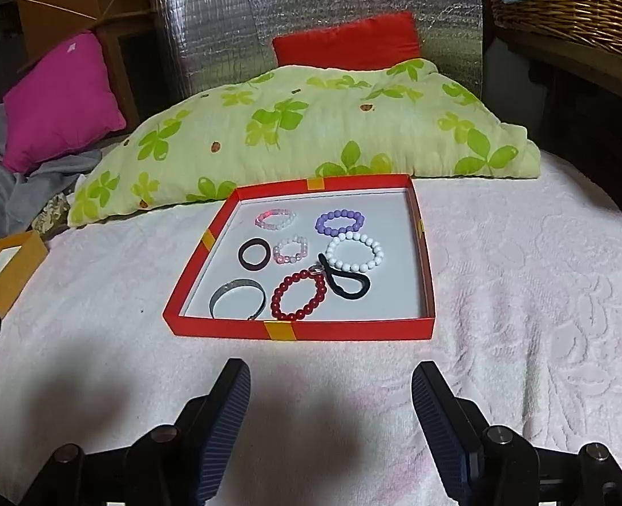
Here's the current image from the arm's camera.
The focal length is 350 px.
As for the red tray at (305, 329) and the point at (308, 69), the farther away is the point at (308, 69).
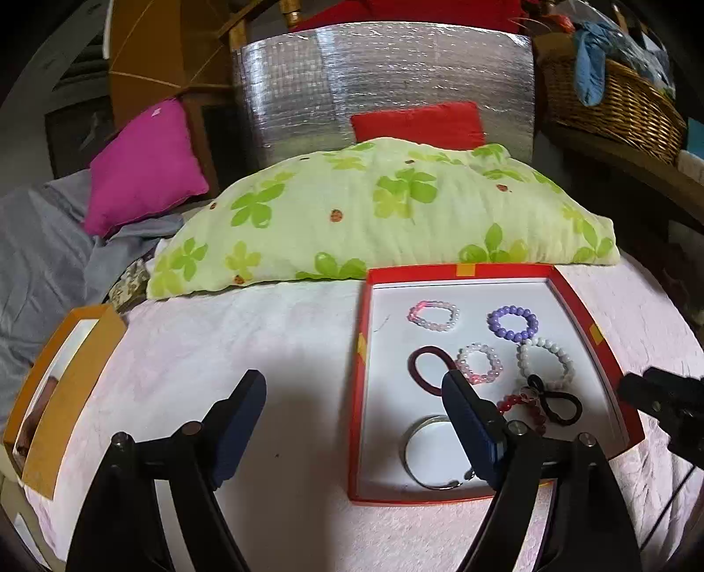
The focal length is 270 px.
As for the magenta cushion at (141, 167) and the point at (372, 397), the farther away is the magenta cushion at (141, 167).
